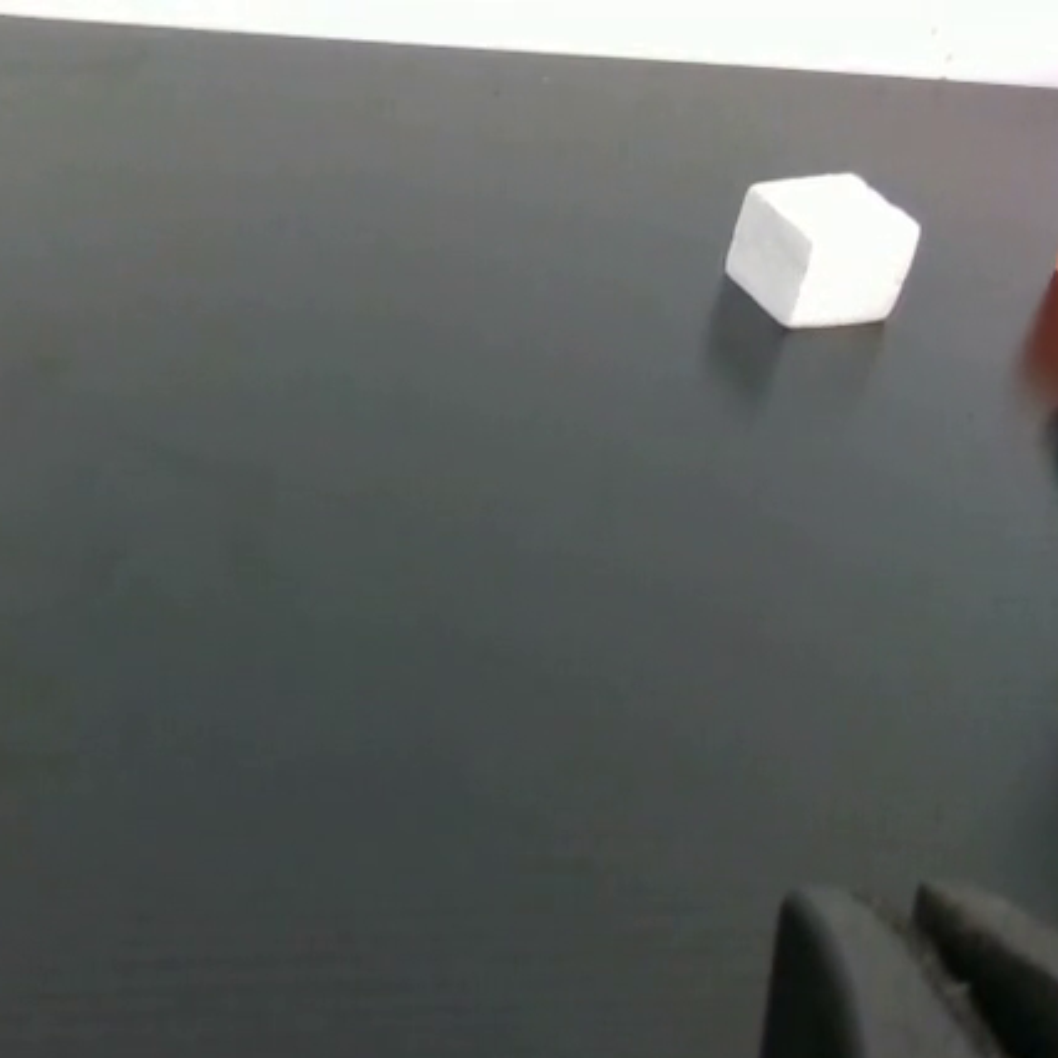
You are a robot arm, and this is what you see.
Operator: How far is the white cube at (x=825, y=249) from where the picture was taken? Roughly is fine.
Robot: About 0.40 m.
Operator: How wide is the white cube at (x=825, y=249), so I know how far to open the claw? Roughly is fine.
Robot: About 0.05 m.
